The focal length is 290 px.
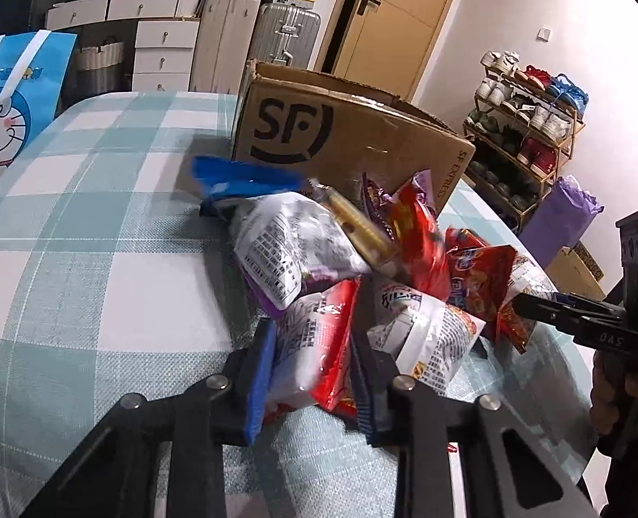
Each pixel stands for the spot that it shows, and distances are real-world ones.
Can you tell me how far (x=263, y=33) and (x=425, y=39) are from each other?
1685mm

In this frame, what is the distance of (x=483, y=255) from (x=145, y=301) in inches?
10.44

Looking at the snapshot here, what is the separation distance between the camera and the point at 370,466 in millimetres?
146

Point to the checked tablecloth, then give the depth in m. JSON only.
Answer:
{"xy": [84, 240], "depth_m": 0.189}

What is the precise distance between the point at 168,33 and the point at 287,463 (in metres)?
2.11

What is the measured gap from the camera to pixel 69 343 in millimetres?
132

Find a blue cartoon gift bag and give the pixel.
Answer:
(0, 113)

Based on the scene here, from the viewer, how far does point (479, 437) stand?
5.5 centimetres

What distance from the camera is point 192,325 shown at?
0.18 metres

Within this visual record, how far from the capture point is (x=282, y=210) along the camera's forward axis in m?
0.18

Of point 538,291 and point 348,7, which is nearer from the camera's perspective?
point 538,291

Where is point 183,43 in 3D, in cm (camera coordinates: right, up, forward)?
(-86.1, 138.6, 132.4)

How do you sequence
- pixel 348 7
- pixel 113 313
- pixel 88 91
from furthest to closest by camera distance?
pixel 348 7, pixel 88 91, pixel 113 313

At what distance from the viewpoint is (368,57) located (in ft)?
6.80

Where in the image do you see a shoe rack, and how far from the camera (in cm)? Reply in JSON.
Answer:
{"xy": [526, 123], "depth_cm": 131.2}

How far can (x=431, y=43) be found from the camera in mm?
2128

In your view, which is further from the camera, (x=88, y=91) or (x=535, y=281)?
(x=88, y=91)

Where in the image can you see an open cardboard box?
(348,132)

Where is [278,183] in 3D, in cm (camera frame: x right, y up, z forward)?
(-3.4, 6.4, 23.7)

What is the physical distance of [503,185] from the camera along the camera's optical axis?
1.61m

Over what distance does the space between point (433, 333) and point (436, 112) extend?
291.4 cm
